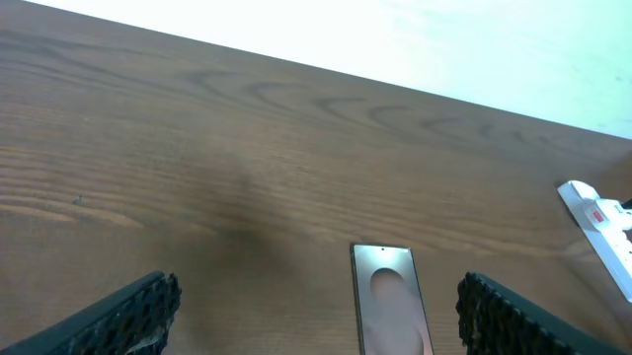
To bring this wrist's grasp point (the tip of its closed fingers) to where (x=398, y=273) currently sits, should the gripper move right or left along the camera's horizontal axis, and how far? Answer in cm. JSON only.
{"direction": "right", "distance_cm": 9.2}

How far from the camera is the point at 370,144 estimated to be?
19.65 inches

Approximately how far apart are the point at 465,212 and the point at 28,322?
0.50 metres

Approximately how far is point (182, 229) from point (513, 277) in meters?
0.42

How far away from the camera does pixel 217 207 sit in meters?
0.36

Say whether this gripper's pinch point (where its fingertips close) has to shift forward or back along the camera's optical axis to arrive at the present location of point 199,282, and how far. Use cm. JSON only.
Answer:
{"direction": "forward", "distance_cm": 21.0}

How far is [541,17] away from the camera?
0.53 meters

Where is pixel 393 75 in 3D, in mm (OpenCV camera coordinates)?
(141, -194, 607)

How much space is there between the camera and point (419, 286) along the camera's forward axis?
0.36 metres

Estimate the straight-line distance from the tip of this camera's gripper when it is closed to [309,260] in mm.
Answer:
263

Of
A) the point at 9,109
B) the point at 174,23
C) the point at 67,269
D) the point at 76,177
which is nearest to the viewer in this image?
the point at 67,269

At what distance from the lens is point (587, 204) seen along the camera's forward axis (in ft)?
1.70

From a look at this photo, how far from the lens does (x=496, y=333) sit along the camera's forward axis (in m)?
0.08

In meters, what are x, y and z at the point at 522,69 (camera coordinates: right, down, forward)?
(0.394, -0.210, 0.614)

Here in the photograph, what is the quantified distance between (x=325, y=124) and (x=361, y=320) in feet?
0.94

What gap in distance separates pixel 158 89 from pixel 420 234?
1.324 ft

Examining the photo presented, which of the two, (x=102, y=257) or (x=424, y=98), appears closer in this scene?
(x=102, y=257)

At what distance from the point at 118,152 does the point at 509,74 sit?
67.4cm

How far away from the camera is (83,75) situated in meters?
0.41

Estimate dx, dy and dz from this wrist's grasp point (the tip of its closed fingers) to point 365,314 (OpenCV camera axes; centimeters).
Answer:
(4.9, 10.6, 23.3)

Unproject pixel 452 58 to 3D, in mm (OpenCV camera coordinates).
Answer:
(246, -219, 586)

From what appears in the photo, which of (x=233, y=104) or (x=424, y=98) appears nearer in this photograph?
(x=233, y=104)

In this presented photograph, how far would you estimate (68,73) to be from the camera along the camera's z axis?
0.41 meters

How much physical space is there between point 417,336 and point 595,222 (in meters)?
0.39

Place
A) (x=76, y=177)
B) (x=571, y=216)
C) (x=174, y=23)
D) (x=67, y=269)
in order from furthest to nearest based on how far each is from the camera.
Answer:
(x=571, y=216) > (x=174, y=23) > (x=76, y=177) > (x=67, y=269)

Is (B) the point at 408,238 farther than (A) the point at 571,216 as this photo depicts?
No

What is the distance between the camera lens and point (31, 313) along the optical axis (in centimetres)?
25.4
